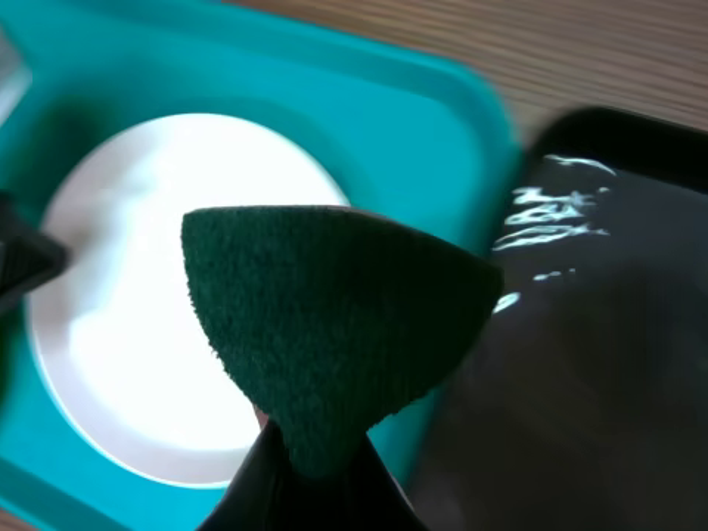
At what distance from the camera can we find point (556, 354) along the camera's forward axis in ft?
0.75

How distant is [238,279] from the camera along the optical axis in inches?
3.01

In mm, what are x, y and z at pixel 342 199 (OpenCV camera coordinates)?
(-6, -33, 241)

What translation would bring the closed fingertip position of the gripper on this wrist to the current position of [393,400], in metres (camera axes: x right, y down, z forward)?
(0.015, -0.013, -0.018)

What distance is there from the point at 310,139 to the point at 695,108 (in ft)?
0.58

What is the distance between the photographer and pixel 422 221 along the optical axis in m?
0.24

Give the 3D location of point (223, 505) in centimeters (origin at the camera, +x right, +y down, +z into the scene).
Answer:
(-1.6, 3.0, 5.9)

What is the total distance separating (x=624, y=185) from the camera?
227 mm

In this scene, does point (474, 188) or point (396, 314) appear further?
point (474, 188)

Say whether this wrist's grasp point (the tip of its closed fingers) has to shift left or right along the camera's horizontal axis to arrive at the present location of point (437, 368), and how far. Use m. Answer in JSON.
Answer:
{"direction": "right", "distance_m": 0.022}

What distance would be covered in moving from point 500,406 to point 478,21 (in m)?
0.19

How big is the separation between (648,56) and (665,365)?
0.459 feet

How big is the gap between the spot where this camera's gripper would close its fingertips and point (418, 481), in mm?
165

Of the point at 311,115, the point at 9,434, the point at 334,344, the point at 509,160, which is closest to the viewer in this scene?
the point at 334,344

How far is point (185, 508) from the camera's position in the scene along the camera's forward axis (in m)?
0.25

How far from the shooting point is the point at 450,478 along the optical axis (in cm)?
23.5

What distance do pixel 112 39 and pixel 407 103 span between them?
176 millimetres

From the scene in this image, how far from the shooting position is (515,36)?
0.24 meters

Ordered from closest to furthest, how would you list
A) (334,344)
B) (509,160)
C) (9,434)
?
(334,344) < (509,160) < (9,434)

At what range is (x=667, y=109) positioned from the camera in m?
0.23

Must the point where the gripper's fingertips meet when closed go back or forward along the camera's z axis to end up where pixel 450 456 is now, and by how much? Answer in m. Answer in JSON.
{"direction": "forward", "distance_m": 0.141}

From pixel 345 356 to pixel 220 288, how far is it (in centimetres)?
2.3

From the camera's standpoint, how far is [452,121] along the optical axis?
0.24 metres

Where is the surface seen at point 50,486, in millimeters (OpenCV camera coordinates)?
(-179, 131, 266)

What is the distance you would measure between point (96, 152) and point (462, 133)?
0.635 ft

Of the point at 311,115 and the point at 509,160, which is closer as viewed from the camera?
the point at 509,160

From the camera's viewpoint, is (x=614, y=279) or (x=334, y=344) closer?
(x=334, y=344)
